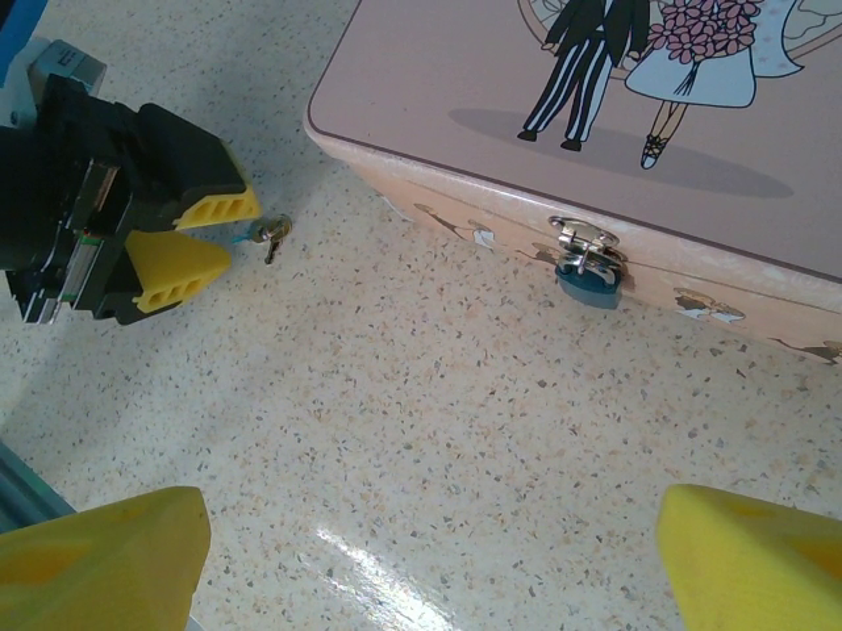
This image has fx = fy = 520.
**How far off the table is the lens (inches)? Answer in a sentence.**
The camera is at 9.2 in.

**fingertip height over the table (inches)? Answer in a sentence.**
The drop is 5.6 in.

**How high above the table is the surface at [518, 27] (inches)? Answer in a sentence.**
Its height is 3.4 in.

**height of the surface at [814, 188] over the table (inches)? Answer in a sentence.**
It's 3.4 in up.

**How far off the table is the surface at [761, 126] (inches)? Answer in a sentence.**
Its height is 3.4 in.

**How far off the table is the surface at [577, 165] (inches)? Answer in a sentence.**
Its height is 3.3 in.

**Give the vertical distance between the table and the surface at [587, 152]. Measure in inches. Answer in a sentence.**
Its height is 3.3 in.

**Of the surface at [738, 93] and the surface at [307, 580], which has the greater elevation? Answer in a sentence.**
It's the surface at [738, 93].

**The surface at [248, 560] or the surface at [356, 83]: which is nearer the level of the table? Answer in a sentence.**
The surface at [248, 560] is lower.

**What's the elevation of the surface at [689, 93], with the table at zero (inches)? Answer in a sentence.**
Its height is 3.3 in.

